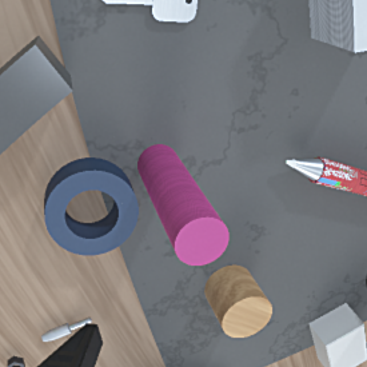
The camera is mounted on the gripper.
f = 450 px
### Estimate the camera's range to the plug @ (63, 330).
The depth is 30.6 centimeters.

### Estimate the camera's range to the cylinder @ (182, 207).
The depth is 20.7 centimeters.

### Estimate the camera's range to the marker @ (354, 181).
The depth is 30.5 centimeters.

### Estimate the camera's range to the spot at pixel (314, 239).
The depth is 34.4 centimeters.

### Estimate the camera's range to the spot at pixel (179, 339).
The depth is 35.0 centimeters.

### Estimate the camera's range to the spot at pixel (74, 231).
The depth is 26.5 centimeters.

